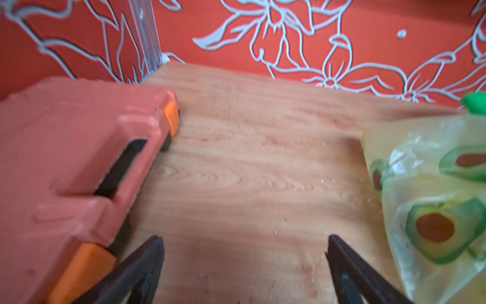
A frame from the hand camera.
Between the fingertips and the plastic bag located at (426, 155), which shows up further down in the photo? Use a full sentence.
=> In the photo, the fingertips appear further down.
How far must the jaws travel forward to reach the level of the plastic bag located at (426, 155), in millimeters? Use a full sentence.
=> Depth-wise, along the approach, the plastic bag located at (426, 155) lies in front of the fingers by 92 millimeters.
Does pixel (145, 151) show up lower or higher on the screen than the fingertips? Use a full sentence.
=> Pixel (145, 151) is higher in the camera image.
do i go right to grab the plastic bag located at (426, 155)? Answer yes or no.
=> yes
